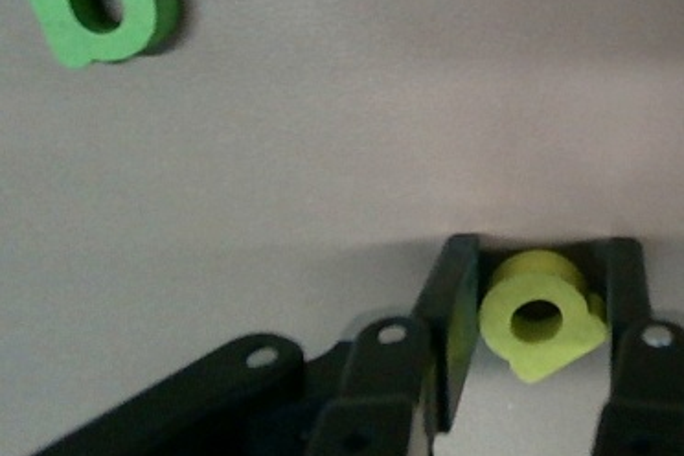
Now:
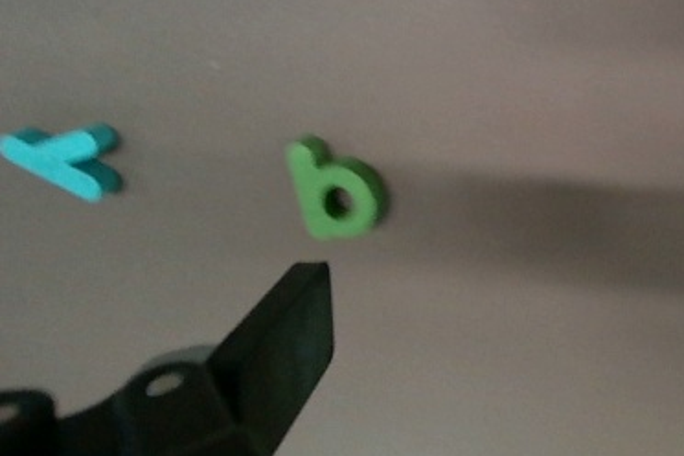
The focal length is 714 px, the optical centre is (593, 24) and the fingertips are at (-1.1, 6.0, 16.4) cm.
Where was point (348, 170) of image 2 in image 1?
out of view
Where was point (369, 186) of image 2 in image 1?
out of view
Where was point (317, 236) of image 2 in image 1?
[68, 63]
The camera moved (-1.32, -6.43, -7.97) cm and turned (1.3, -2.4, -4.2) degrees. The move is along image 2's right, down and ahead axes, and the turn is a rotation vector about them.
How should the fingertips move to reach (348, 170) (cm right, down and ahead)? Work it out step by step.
Same point in image 1: out of view, so can't triangulate
Estimated depth ≈ 21.8 cm
Right of the camera = (x - centre x) · depth / focal length = (348 - 593) · 21.8 / 714 = -7.5 cm
Down from the camera = (y - centre y) · depth / focal length = (170 - 24) · 21.8 / 714 = 4.5 cm
Offset = (right, down, depth) - fingertips = (-7.5, 4.5, 21.8) - (-1.1, 6.0, 16.4) = (-6.4, -1.5, 5.4) cm
Between the fingers? no
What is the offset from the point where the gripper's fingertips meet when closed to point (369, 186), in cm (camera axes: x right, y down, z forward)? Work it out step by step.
Same point in image 1: out of view, so can't triangulate
Estimated depth ≈ 22.0 cm
Right of the camera = (x - centre x) · depth / focal length = (369 - 593) · 22.0 / 714 = -6.9 cm
Down from the camera = (y - centre y) · depth / focal length = (186 - 24) · 22.0 / 714 = 5.0 cm
Offset = (right, down, depth) - fingertips = (-6.9, 5.0, 22.0) - (-1.1, 6.0, 16.4) = (-5.8, -1.0, 5.6) cm
Between the fingers? no
